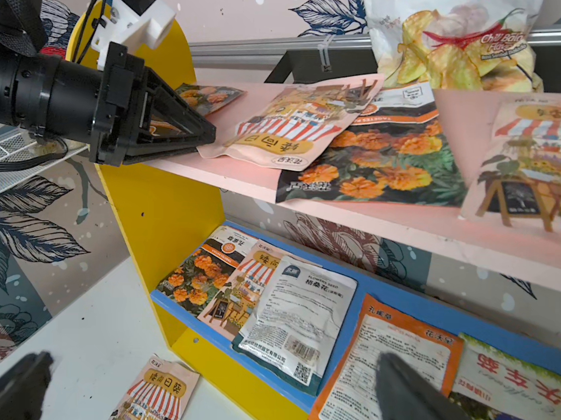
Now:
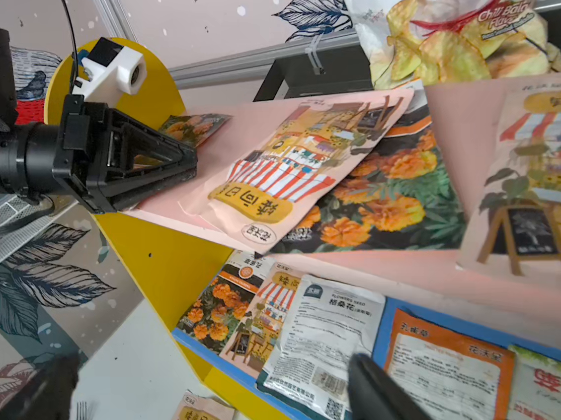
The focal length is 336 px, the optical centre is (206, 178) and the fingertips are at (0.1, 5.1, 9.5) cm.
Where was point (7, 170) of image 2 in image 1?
[26, 104]
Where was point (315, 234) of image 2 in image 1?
[334, 187]
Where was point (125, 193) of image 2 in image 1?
[145, 155]
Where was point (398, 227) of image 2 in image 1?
[409, 187]
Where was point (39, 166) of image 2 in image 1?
[65, 109]
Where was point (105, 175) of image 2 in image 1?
[137, 137]
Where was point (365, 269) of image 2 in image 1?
[379, 216]
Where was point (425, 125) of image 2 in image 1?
[432, 117]
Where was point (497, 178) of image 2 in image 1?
[492, 161]
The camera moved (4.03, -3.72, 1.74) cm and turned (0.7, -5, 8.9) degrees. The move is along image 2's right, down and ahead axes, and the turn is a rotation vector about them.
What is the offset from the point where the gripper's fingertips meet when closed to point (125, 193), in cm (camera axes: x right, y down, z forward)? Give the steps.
In image 1: (145, 155)
Lens distortion: small
With the camera's turn undone = (145, 155) rotated by (-0.7, 5, -8.9) degrees = (172, 167)
Parallax in x = 172 - 125 = 47 px
Pixels from centre = 172 - 206 = -34 px
Depth = (focal length * move right - pixels from centre * move ahead) / parallax = (336 * 4.03 - (-34) * 1.74) / 47 = (1354.08 - (-59.16)) / 47 = 1413.24 / 47 = 30.1 cm
Right of the camera = (x - centre x) * depth / focal length = (125 - 206) * 30.1 / 336 = -7.3 cm
Down from the camera = (y - centre y) * depth / focal length = (193 - 178) * 30.1 / 336 = 1.3 cm
Offset = (right, down, depth) - fingertips = (-7.3, 1.3, 30.1) - (0.1, 5.1, 9.5) = (-7.4, -3.8, 20.6) cm
Between the fingers? no
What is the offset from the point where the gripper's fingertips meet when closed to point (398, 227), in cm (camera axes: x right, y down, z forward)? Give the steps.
In image 1: (409, 187)
Lens distortion: small
With the camera's turn undone = (409, 187) rotated by (-0.7, 5, -8.9) degrees = (450, 156)
Parallax in y = 156 - 227 = -71 px
Pixels from centre = 156 - 178 = -22 px
Depth = (focal length * move down - pixels from centre * move ahead) / parallax = (336 * (-3.72) - (-22) * 1.74) / (-71) = (-1249.92 - (-38.28)) / (-71) = -1211.64 / (-71) = 17.1 cm
Right of the camera ≈ 9.8 cm
Down from the camera ≈ 2.3 cm
Offset = (right, down, depth) - fingertips = (9.8, 2.3, 17.1) - (0.1, 5.1, 9.5) = (9.7, -2.8, 7.6) cm
Between the fingers? no
